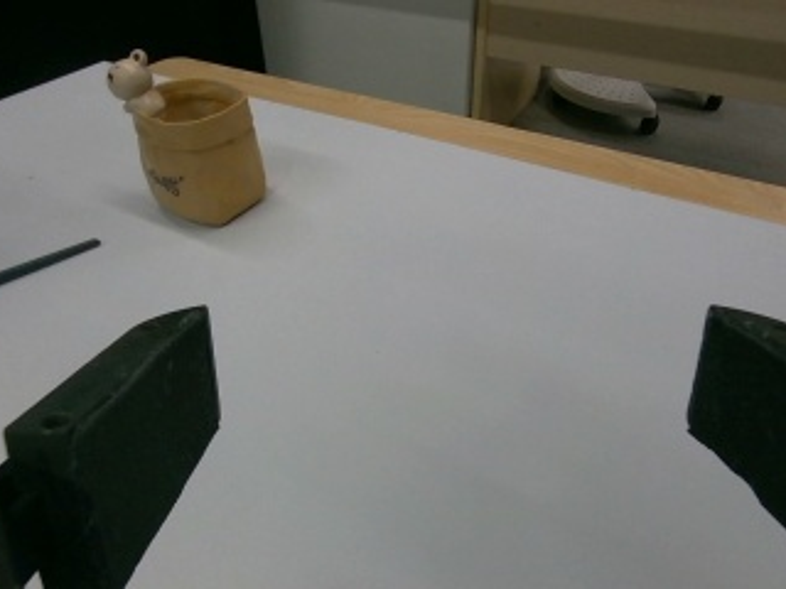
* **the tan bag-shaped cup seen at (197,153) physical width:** 0.074m.
